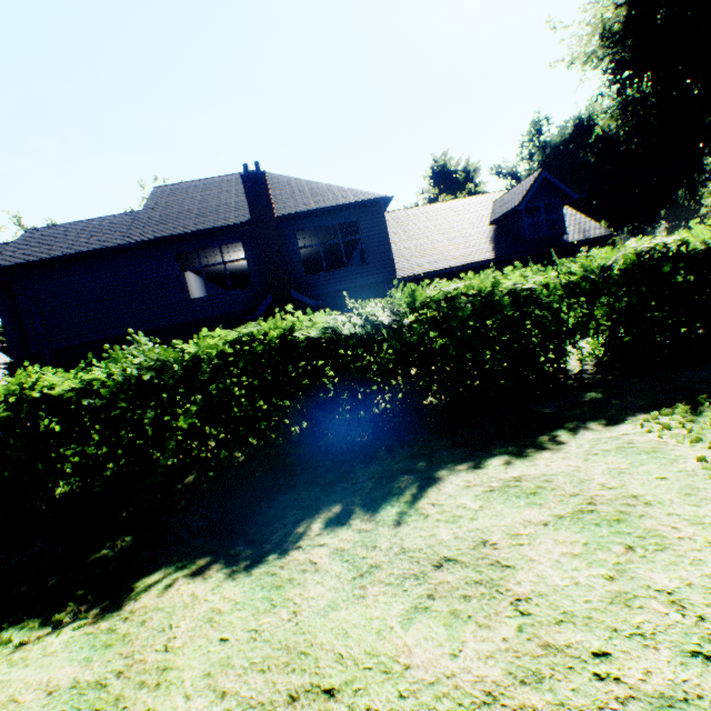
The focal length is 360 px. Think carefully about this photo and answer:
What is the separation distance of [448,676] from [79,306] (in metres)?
17.3

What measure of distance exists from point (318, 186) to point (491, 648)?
17900 mm

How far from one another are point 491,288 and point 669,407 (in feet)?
9.62

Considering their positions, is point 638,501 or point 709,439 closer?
point 638,501

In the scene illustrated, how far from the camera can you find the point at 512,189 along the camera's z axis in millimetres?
18141

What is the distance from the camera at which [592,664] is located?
1.93 m

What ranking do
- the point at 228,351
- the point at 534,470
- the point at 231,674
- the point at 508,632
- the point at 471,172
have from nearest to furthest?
the point at 508,632 < the point at 231,674 < the point at 534,470 < the point at 228,351 < the point at 471,172

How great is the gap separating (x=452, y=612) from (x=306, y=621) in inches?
45.9

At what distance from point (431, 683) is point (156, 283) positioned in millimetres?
15914

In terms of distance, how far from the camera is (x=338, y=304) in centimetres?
1552

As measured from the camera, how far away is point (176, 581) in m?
3.60

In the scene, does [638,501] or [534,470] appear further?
[534,470]

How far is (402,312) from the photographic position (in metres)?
6.14

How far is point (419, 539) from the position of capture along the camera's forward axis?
11.1 ft

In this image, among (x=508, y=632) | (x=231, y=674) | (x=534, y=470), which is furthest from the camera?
(x=534, y=470)

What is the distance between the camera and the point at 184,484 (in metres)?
5.63

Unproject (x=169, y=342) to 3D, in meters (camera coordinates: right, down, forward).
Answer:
(-7.72, -0.53, 14.76)

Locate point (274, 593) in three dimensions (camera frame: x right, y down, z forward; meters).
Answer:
(-0.73, 2.16, 3.22)

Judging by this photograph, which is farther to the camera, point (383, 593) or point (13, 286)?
point (13, 286)

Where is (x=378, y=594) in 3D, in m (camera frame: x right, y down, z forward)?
(0.19, 1.99, 2.95)

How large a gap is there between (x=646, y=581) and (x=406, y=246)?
1672 cm

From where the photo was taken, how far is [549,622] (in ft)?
7.32

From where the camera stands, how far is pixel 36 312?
45.9 feet
